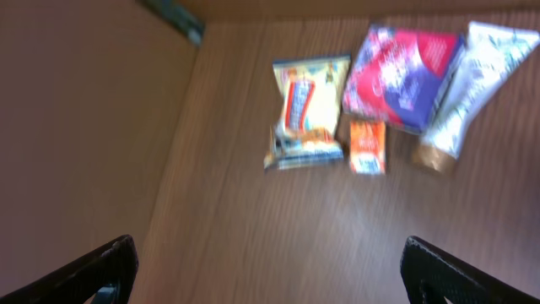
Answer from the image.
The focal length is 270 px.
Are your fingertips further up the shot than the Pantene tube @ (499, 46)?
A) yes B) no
B
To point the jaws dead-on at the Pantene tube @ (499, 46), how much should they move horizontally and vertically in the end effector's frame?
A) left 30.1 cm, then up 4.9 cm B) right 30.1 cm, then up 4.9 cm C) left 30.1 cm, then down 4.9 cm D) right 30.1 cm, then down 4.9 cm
B
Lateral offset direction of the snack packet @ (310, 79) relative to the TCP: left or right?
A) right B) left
A
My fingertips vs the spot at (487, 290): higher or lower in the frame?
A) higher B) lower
A
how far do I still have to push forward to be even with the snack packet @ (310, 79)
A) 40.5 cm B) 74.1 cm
A
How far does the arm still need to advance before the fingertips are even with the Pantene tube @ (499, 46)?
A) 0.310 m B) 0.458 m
A
